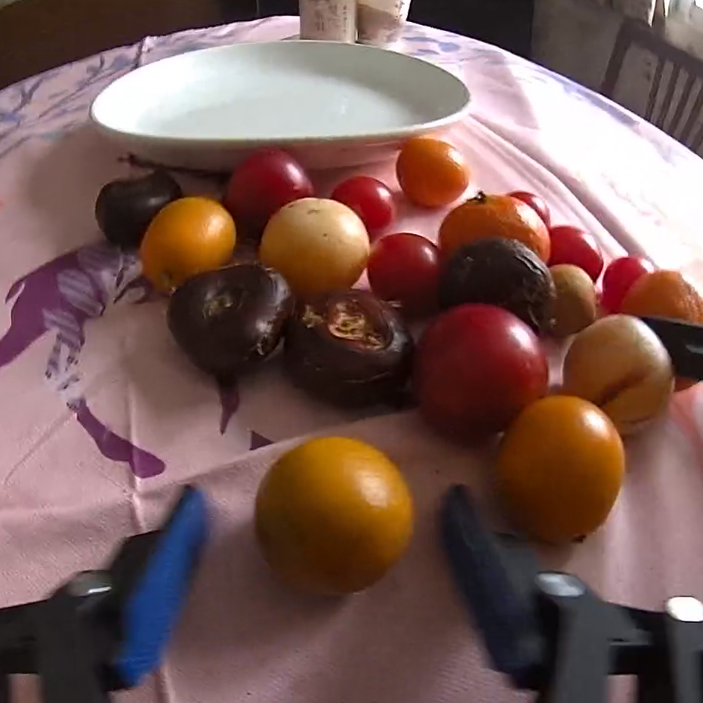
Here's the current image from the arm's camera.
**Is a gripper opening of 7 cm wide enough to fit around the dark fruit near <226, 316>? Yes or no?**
Yes.

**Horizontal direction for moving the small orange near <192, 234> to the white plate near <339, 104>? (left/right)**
Right.

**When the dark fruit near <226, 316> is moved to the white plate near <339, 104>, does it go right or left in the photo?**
Right.

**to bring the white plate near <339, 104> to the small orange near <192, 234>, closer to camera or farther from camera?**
Closer.

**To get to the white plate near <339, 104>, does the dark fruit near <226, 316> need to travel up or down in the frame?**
Up.

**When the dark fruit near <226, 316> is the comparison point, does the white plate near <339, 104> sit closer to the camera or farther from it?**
Farther.

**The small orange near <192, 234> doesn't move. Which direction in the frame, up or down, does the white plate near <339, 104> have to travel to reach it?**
Down.

